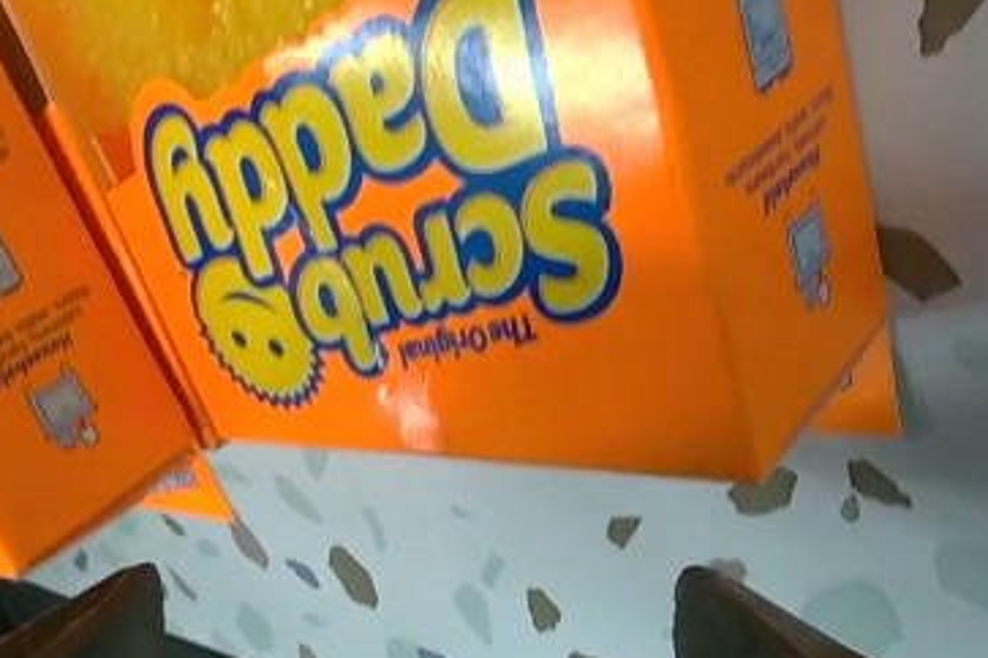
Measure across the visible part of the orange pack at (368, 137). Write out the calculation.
Actual size ≈ 11.5 cm
Endpoints: (63, 137), (858, 137)
Size in the image = 858 − 63 = 795 px
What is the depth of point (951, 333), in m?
0.140
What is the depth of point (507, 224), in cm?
12.1
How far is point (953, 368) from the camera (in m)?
0.142
